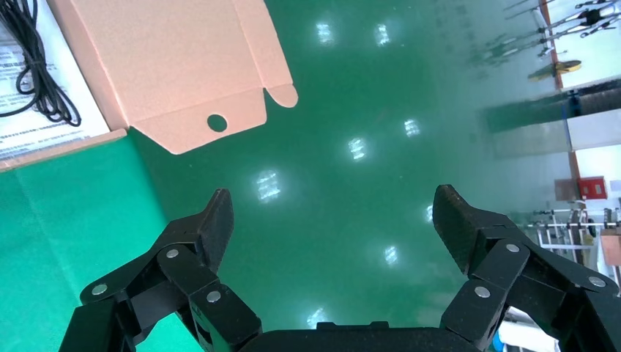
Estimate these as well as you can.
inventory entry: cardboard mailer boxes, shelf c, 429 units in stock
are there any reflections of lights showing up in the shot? yes, several bright light reflections show on the shiny green floor.
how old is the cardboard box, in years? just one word unknown
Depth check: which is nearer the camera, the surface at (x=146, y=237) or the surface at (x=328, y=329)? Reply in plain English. Between the surface at (x=146, y=237) and the surface at (x=328, y=329), the one closer to the camera is the surface at (x=328, y=329).
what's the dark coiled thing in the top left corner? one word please cable
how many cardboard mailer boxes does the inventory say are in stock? 429 units
